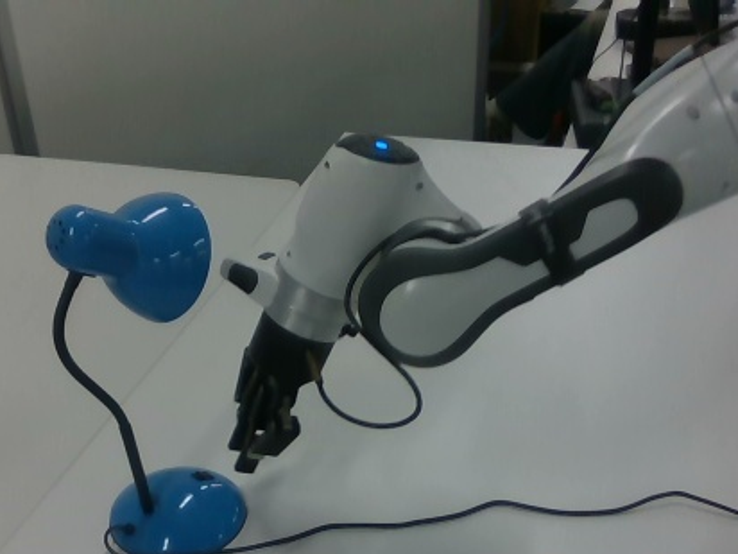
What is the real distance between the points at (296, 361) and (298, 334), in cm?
3.4
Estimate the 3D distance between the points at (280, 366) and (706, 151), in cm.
40.2
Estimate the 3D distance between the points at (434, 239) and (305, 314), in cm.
14.0
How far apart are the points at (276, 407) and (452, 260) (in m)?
0.256
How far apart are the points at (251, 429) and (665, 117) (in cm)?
46.7
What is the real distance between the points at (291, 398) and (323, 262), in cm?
14.9
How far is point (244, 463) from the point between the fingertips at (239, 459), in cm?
3.4
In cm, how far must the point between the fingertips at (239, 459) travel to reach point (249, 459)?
3.7
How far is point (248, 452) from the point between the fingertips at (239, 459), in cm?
4.1
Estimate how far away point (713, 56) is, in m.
0.821
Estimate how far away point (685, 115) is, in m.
0.808
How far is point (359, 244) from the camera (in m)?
0.929
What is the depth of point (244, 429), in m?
1.115
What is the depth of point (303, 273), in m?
0.955
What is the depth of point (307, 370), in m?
1.017
